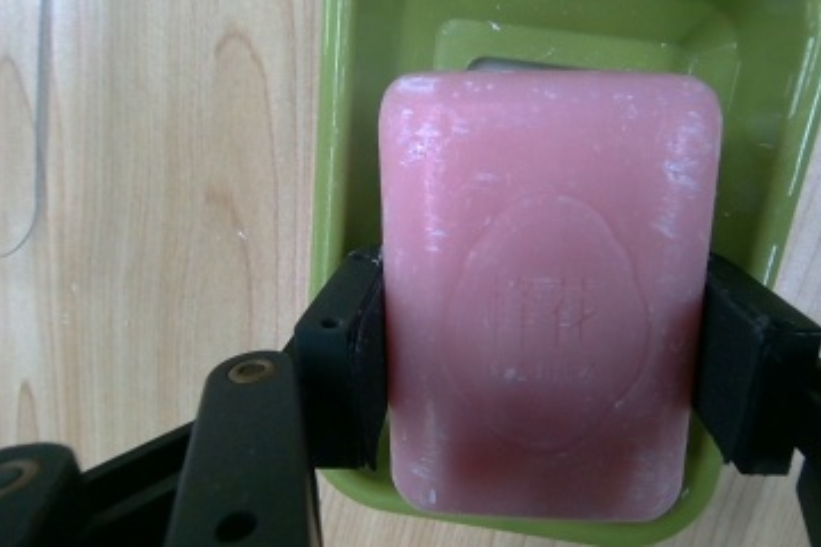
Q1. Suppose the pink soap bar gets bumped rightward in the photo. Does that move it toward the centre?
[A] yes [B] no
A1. B

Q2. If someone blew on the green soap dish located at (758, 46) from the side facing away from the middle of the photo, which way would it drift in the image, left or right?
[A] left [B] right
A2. A

